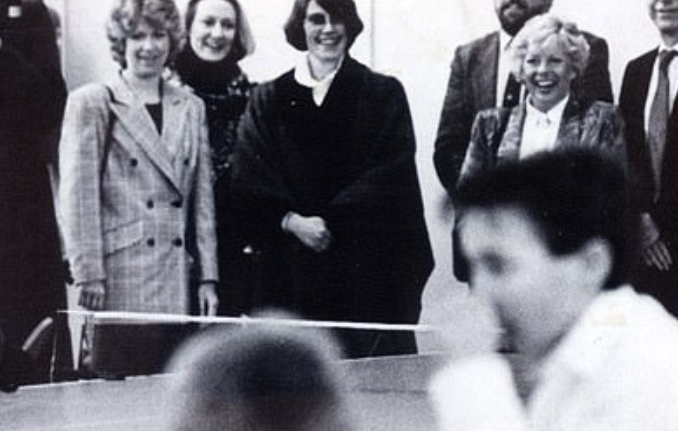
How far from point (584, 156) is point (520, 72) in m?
0.26

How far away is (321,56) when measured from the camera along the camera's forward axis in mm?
4665

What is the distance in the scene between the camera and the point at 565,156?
4.53 metres

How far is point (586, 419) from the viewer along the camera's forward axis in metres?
4.26

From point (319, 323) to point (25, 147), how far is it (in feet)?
2.91

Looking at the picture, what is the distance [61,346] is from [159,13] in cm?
89

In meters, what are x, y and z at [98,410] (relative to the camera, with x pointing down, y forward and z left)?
(0.49, 4.71, 0.60)

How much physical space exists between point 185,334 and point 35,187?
0.54 meters

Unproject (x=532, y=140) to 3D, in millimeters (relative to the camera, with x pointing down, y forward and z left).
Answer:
(-180, 4555, -465)

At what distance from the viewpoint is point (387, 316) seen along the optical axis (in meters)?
4.64

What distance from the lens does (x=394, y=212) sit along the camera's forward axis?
15.2 feet

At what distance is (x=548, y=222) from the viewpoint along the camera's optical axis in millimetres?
4360

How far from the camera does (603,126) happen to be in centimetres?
454

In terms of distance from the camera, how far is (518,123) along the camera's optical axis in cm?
458

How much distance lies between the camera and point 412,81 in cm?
460

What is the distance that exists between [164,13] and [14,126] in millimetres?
480

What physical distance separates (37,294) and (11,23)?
69 centimetres

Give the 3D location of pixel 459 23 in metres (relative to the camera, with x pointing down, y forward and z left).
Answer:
(-0.46, 4.56, -0.29)
